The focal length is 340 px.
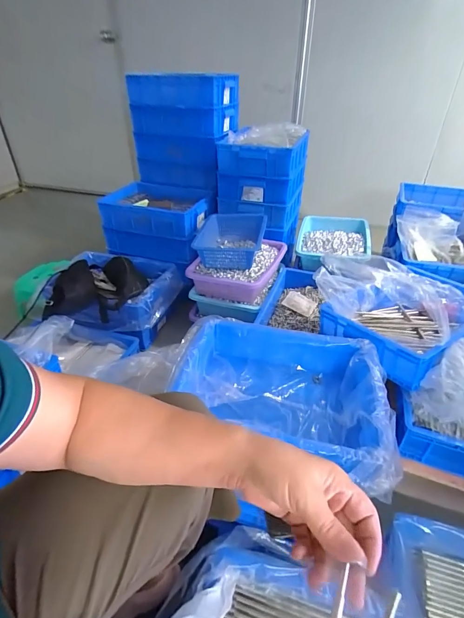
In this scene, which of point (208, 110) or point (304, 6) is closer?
point (304, 6)

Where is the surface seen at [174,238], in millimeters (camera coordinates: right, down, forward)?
(-225, -278, 1317)

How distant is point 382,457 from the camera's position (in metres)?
0.562

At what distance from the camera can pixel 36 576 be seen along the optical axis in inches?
13.13

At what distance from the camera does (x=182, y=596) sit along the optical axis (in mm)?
530

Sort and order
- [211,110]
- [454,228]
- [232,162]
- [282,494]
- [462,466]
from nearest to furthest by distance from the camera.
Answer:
[282,494]
[462,466]
[454,228]
[232,162]
[211,110]

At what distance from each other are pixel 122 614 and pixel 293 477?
48.3 cm

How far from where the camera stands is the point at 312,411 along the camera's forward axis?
75.5cm

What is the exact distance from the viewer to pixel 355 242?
4.460 ft

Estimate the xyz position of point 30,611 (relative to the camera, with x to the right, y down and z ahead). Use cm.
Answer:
(-19.8, 29.7, 32.9)

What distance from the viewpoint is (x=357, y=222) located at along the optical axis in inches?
57.86

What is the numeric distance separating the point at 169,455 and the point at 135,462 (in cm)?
3.7

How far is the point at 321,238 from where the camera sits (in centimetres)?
142.0

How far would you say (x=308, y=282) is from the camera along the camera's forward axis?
1.299 m

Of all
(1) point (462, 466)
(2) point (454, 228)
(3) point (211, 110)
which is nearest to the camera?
(1) point (462, 466)

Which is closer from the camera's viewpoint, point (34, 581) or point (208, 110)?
point (34, 581)

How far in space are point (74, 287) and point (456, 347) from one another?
3.631 feet

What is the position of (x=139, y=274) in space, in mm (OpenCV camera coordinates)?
(-344, -129, 1249)

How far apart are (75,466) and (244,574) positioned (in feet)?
1.236

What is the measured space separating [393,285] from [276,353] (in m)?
0.447

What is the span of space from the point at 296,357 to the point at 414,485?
415mm

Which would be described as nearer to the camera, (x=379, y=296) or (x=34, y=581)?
(x=34, y=581)

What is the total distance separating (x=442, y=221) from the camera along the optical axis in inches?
48.78
